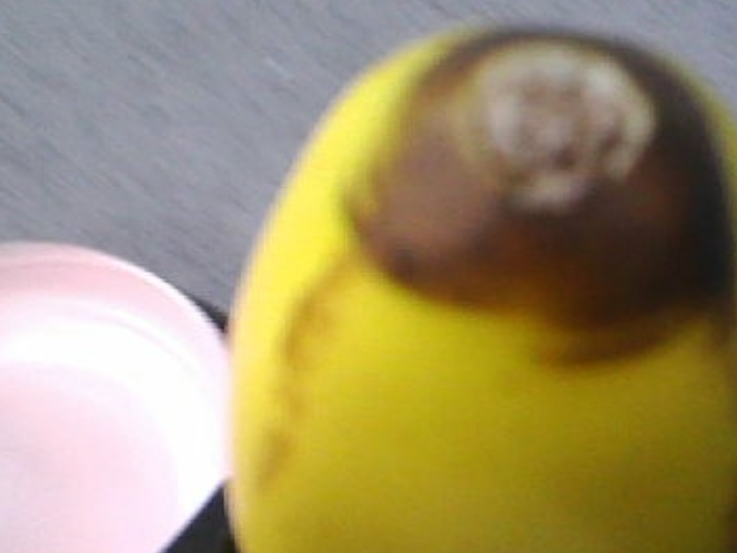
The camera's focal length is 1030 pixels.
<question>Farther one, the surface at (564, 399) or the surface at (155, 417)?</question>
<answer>surface at (155, 417)</answer>
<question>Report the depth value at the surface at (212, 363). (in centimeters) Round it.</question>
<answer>31</answer>
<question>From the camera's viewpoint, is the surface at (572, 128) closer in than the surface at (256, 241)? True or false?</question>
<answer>true</answer>
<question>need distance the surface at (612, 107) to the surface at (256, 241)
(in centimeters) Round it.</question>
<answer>29</answer>
